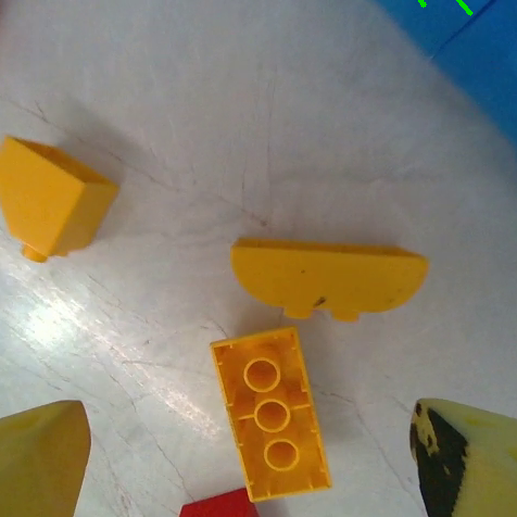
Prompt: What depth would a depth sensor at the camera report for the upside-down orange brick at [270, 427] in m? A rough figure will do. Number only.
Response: 0.16

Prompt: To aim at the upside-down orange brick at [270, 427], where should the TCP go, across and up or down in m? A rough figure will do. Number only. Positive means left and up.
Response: -0.01, -0.05

